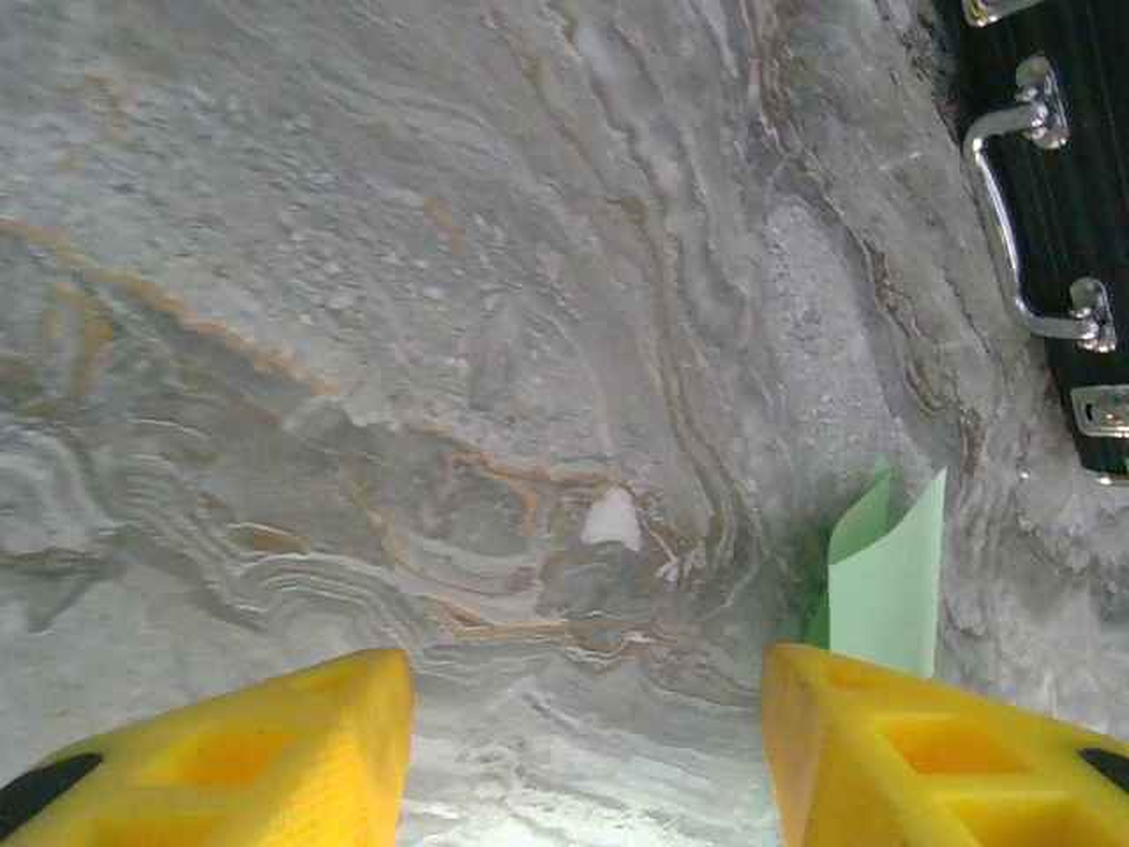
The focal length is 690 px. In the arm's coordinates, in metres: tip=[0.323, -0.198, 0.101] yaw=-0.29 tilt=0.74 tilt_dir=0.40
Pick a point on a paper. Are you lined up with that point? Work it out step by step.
Paper: pixel (875, 613)
Where the gripper would land if it went straight down: (375, 573)
Offset right in the image ≈ 0.191 m
Offset up in the image ≈ -0.038 m
Image right, in the arm's axes = (cos(yaw), sin(yaw)) = (cos(-0.29), sin(-0.29)) = (0.958, -0.286)
Image up, in the arm's axes = (-sin(yaw), cos(yaw)) = (0.286, 0.958)
Move = offset right * image right + offset up * image up = 0.191 * (0.958, -0.286) + (-0.038) * (0.286, 0.958) = (0.172, -0.091) m
Target = tip + move = (0.323, -0.198) + (0.172, -0.091) = (0.495, -0.289) m
Distance to move = sqrt(0.172^2 + (-0.091)^2) = 0.195 m
Lined up (within 0.02 m)? 0.195 >= 0.02, so no
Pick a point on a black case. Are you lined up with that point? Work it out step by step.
Black case: pixel (1068, 193)
Where the gripper would land if it went straight down: (375, 573)
Offset right in the image ≈ 0.275 m
Offset up in the image ≈ 0.129 m
Image right, in the arm's axes = (cos(yaw), sin(yaw)) = (cos(-0.29), sin(-0.29)) = (0.958, -0.286)
Image up, in the arm's axes = (-sin(yaw), cos(yaw)) = (0.286, 0.958)
Move = offset right * image right + offset up * image up = 0.275 * (0.958, -0.286) + 0.129 * (0.286, 0.958) = (0.300, 0.045) m
Target = tip + move = (0.323, -0.198) + (0.300, 0.045) = (0.623, -0.153) m
Distance to move = sqrt(0.300^2 + 0.045^2) = 0.303 m
Lined up (within 0.02 m)? 0.303 >= 0.02, so no
